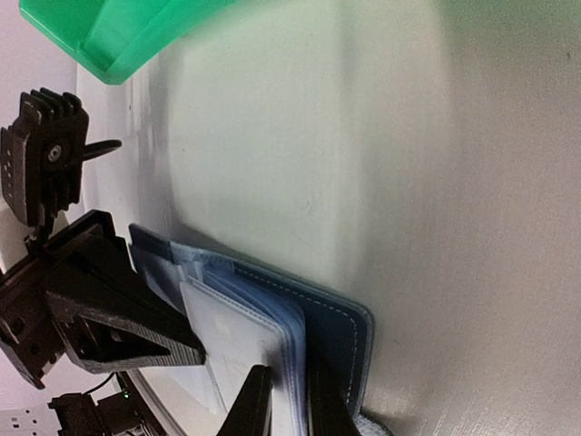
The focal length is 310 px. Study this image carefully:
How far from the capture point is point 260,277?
0.105 meters

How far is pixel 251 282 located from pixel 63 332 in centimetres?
10.5

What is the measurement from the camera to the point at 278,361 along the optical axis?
8.9 cm

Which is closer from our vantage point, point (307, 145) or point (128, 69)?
point (307, 145)

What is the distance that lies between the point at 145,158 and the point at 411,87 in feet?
0.539

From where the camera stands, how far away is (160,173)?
0.165 metres

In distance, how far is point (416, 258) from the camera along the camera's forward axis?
0.219 feet

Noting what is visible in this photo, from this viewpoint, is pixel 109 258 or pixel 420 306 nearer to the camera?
pixel 420 306

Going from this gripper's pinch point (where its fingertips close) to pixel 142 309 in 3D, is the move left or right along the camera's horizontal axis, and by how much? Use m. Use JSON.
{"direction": "left", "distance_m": 0.061}

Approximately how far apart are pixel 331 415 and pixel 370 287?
0.111ft

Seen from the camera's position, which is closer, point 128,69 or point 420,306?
point 420,306

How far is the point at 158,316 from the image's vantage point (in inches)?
4.94

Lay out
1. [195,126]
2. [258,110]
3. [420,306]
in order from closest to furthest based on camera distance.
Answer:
[420,306] < [258,110] < [195,126]

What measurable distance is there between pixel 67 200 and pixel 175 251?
5.5cm

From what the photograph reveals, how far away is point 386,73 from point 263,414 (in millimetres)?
87

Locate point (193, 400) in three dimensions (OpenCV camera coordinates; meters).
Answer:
(-0.073, 0.147, 0.217)

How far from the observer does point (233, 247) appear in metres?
0.121

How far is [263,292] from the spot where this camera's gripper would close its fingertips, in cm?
2.9

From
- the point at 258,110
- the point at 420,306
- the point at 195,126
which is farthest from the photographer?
the point at 195,126

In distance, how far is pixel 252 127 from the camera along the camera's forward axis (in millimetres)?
100

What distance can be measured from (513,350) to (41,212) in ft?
0.530

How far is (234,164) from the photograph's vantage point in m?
0.110

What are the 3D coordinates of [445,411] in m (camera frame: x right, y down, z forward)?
(0.043, 0.051, 0.065)

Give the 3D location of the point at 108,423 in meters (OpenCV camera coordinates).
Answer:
(-0.260, 0.304, 0.343)

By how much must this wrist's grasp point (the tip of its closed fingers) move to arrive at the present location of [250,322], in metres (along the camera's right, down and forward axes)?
(-0.010, -0.020, 0.001)

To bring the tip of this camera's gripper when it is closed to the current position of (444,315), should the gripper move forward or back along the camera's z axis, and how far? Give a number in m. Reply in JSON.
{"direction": "back", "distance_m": 0.030}

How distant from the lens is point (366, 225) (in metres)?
0.075
